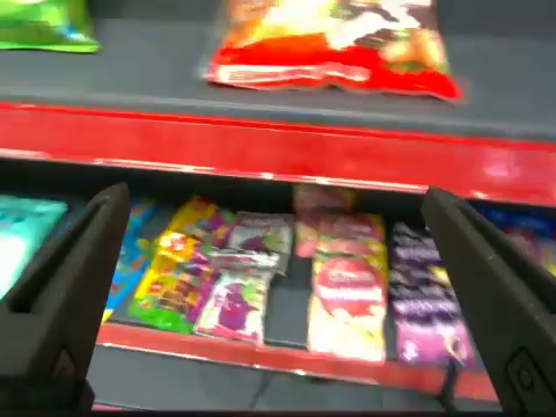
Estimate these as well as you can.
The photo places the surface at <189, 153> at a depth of 10.5 inches.
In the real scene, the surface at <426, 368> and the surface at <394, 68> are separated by 18.3 inches, point to point.
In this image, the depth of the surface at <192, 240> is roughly 25.8 inches.
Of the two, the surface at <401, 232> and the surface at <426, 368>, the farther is the surface at <401, 232>.
